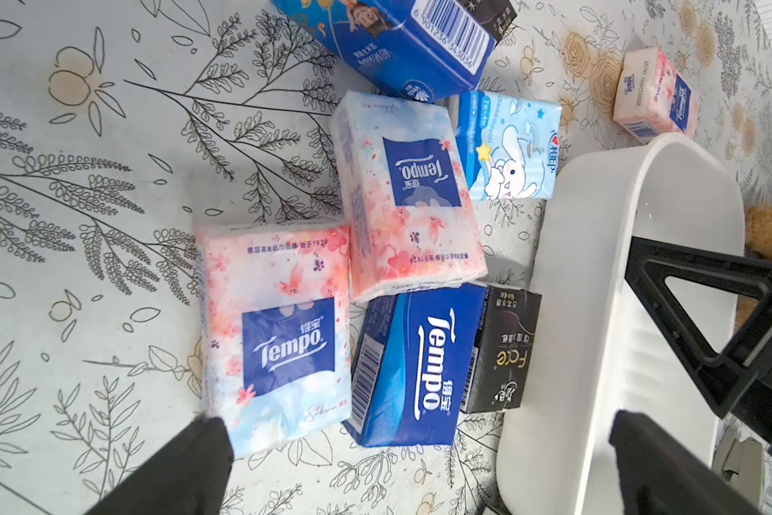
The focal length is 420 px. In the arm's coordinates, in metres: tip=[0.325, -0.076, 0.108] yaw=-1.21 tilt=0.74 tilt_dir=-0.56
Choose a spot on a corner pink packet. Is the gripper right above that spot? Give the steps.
Corner pink packet: at (275, 273)
Where the gripper would land: (301, 339)
Error right in the picture: about -0.009 m
Error up in the picture: about 0.024 m
Picture right, in the arm's axes = (cos(yaw), sin(yaw)) = (cos(-1.21), sin(-1.21)) = (0.353, -0.936)
Picture up, in the arm's axes = (-sin(yaw), cos(yaw)) = (0.936, 0.353)
Move = error right * picture right + error up * picture up = -0.009 * (0.353, -0.936) + 0.024 * (0.936, 0.353) = (0.019, 0.017) m
Target = tip + move = (0.325, -0.076) + (0.019, 0.017) = (0.344, -0.059) m
Distance to move = sqrt(0.019^2 + 0.017^2) = 0.025 m
Lined up (within 0.02 m)? 0.025 >= 0.02, so no
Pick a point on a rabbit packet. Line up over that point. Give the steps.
Rabbit packet: at (509, 139)
Where the gripper would land: (301, 339)
Error right in the picture: about 0.108 m
Error up in the picture: about 0.071 m
Picture right, in the arm's axes = (cos(yaw), sin(yaw)) = (cos(-1.21), sin(-1.21)) = (0.353, -0.936)
Picture up, in the arm's axes = (-sin(yaw), cos(yaw)) = (0.936, 0.353)
Move = error right * picture right + error up * picture up = 0.108 * (0.353, -0.936) + 0.071 * (0.936, 0.353) = (0.105, -0.076) m
Target = tip + move = (0.325, -0.076) + (0.105, -0.076) = (0.430, -0.152) m
Distance to move = sqrt(0.105^2 + (-0.076)^2) = 0.130 m
Lined up already (within 0.02 m)? 0.130 >= 0.02, so no
